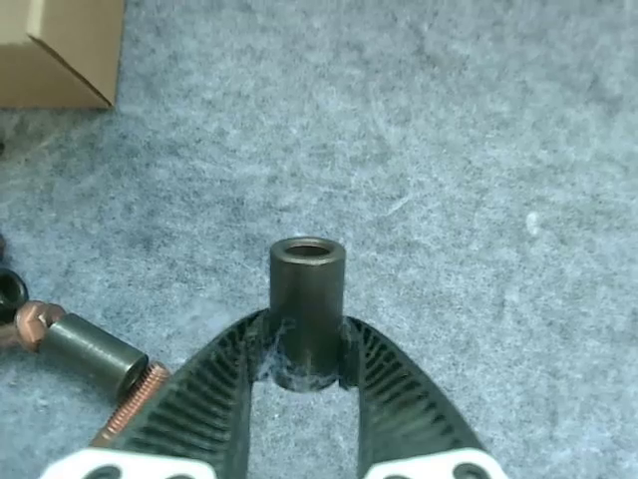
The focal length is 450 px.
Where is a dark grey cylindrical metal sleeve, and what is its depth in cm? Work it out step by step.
Position in the image: (114, 364)
Endpoints: (51, 327), (137, 380)
Size in the image = √((137 - 51)² + (380 - 327)²) = 101 px
Actual size ≈ 3.6 cm
Distance from the camera = focal length × actual size / size in the image = 450 × 3.6 / 101 = 16.0 cm
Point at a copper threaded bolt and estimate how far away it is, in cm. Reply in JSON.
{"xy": [156, 374], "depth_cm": 16.9}
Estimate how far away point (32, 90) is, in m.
0.172
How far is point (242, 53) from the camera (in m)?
0.192
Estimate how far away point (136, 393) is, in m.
0.166
